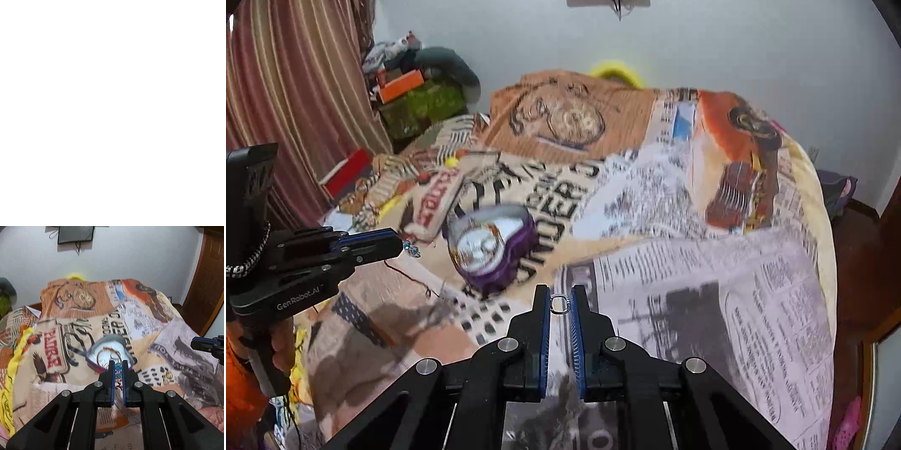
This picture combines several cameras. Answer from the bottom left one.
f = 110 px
[INFO] 3D distance between the purple heart-shaped jewelry box at column 109, row 352 and the bedspread at column 170, row 338 (cm): 18.3
[INFO] farther object (the bedspread at column 170, row 338 | point column 192, row 342): bedspread at column 170, row 338
[INFO] the purple heart-shaped jewelry box at column 109, row 352 distance to camera (cm): 23.9
[INFO] more remote of point column 58, row 418 and point column 100, row 366: point column 100, row 366
[INFO] point-to-point distance point column 192, row 342–point column 77, row 381 (cm): 23.8
